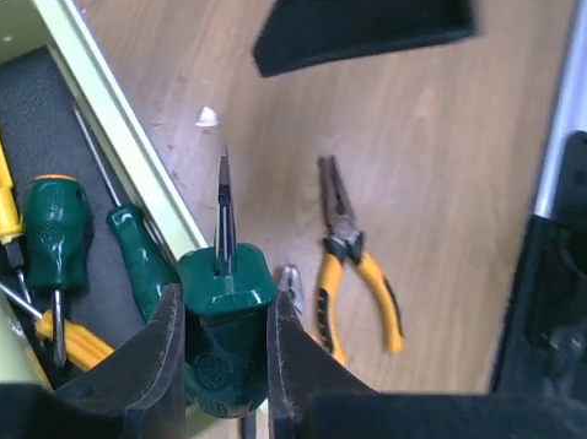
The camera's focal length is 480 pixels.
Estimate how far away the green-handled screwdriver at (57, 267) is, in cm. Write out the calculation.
Actual span ≈ 9.7 cm
Opposite edges: (57, 174), (57, 363)
Apparent span = 363 - 174 = 189 px
Depth = focal length * actual span / apparent span = 480 * 9.7 / 189 = 24.6 cm
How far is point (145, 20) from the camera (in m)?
0.38
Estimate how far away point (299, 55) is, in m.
0.18
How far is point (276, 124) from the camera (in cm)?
38.8
